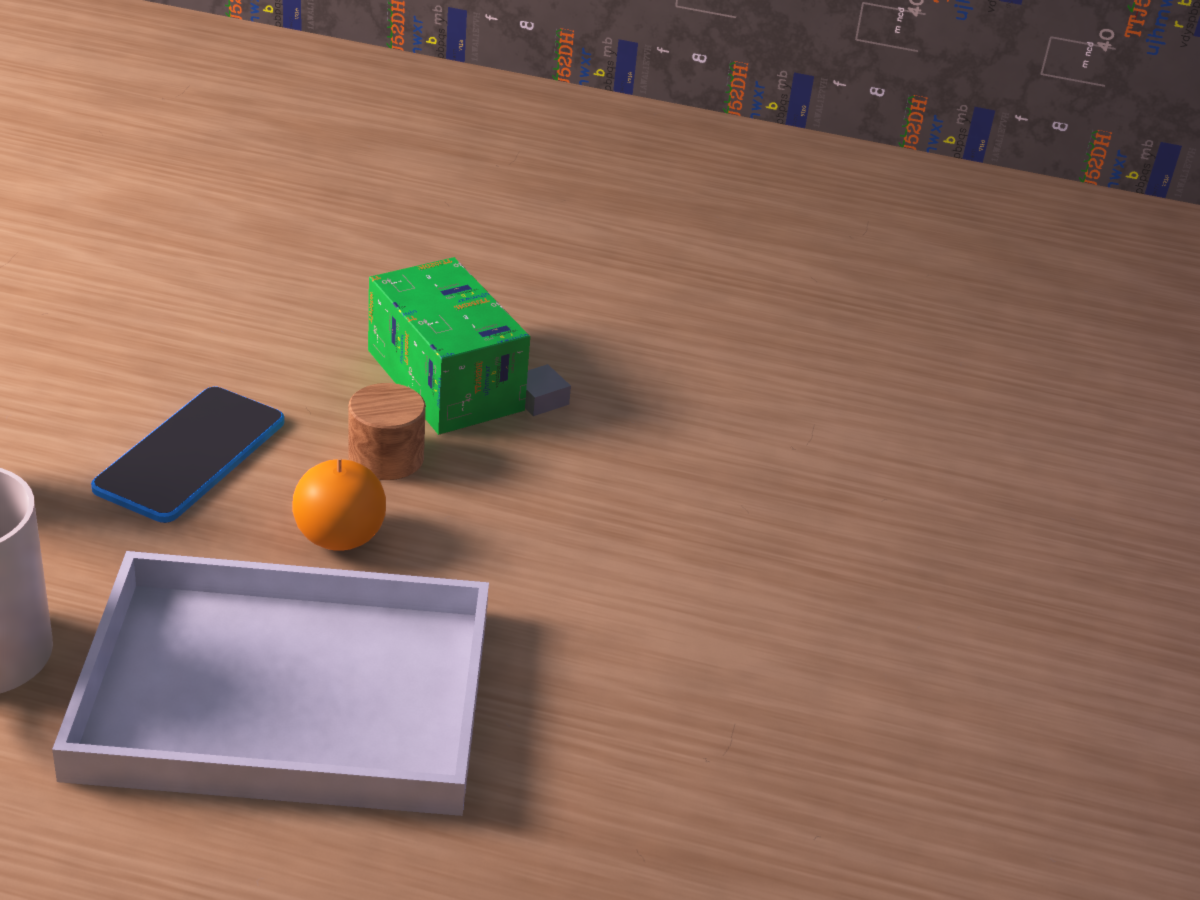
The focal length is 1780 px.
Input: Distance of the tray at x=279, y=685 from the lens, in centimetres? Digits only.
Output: 107.9
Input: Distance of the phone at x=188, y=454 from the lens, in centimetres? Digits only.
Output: 124.0
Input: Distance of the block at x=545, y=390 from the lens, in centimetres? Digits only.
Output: 132.3
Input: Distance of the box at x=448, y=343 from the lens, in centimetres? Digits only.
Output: 127.0
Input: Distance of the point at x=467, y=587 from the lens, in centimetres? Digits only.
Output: 113.0
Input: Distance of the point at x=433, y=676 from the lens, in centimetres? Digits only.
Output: 109.7
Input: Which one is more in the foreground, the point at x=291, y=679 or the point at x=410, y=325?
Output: point at x=291, y=679
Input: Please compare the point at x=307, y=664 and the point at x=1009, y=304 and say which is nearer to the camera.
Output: point at x=307, y=664
